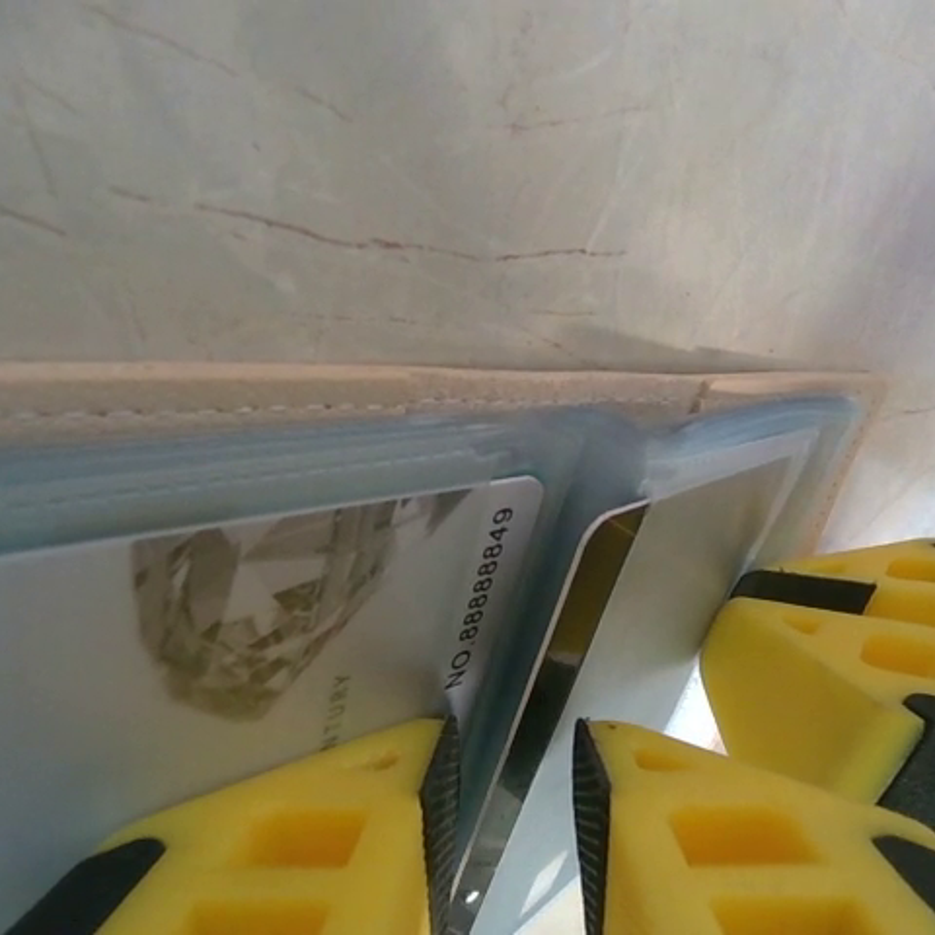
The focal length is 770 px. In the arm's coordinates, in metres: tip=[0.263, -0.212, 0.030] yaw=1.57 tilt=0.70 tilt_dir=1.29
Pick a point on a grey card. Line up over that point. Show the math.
Grey card: pixel (678, 577)
Where the gripper would land: (475, 713)
Error right in the image ≈ 0.034 m
Error up in the image ≈ 0.005 m
Image right, in the arm's axes = (cos(yaw), sin(yaw)) = (cos(1.57), sin(1.57)) = (0.001, 1.000)
Image up, in the arm's axes = (-sin(yaw), cos(yaw)) = (-1.000, 0.001)
Move = error right * image right + error up * image up = 0.034 * (0.001, 1.000) + 0.005 * (-1.000, 0.001) = (-0.005, 0.034) m
Target = tip + move = (0.263, -0.212) + (-0.005, 0.034) = (0.258, -0.178) m
Length of the move = sqrt((-0.005)^2 + 0.034^2) = 0.034 m
Lined up already (within 0.02 m)? 0.034 >= 0.02, so no
